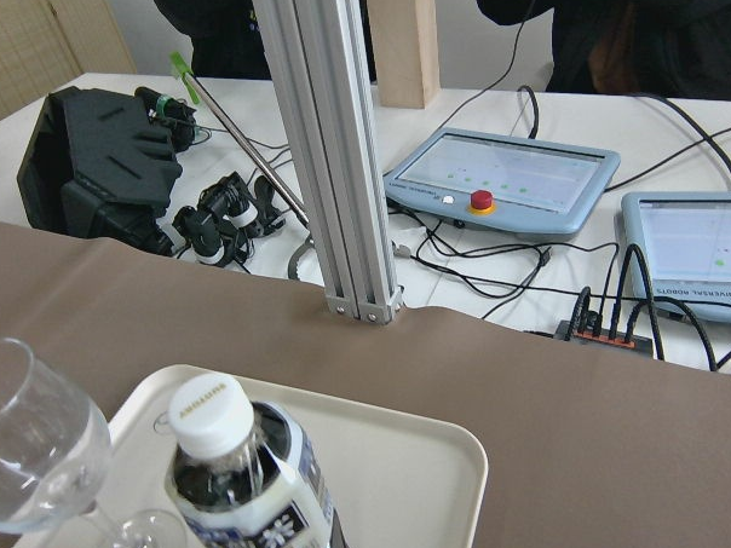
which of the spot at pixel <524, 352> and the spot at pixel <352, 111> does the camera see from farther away The spot at pixel <524, 352> sits farther back.
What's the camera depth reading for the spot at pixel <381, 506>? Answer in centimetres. 39.2 cm or so.
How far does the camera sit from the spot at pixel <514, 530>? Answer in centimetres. Roughly 36.7 cm from the viewpoint.
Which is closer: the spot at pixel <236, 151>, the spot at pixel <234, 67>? The spot at pixel <236, 151>, I think.
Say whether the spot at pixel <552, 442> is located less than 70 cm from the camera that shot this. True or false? True.
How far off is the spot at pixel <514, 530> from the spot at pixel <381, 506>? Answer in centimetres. Around 9.0 cm, point to point.
